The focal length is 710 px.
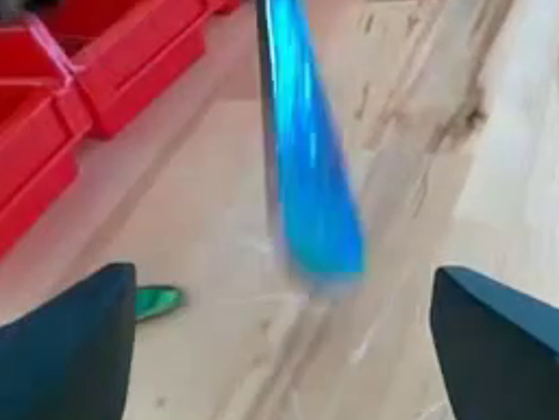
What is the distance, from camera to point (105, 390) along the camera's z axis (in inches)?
3.54

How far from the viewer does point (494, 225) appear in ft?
0.789

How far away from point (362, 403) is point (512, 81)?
0.512ft

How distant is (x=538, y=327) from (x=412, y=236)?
16.1 centimetres

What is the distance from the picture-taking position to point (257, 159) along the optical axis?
0.304 m

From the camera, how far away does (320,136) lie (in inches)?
6.04

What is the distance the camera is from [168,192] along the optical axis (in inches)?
12.06

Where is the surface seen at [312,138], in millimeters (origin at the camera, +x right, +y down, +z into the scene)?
(7, -15, 151)

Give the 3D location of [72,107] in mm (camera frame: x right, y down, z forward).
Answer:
(-92, -45, 304)

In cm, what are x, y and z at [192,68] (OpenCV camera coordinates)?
(-4.9, -7.8, 38.3)

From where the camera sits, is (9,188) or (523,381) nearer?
(523,381)

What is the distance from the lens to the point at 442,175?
0.264 m

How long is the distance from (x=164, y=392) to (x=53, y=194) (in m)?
0.133

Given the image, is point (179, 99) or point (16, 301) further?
point (179, 99)

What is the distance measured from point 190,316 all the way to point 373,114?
0.393 feet

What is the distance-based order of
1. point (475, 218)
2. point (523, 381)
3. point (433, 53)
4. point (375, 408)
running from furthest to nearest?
1. point (433, 53)
2. point (475, 218)
3. point (375, 408)
4. point (523, 381)

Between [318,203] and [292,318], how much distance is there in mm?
100

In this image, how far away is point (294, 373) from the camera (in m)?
0.219

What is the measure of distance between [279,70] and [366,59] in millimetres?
184

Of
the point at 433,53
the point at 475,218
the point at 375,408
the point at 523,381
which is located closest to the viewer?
the point at 523,381

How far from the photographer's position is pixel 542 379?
77 millimetres

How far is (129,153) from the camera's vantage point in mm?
339
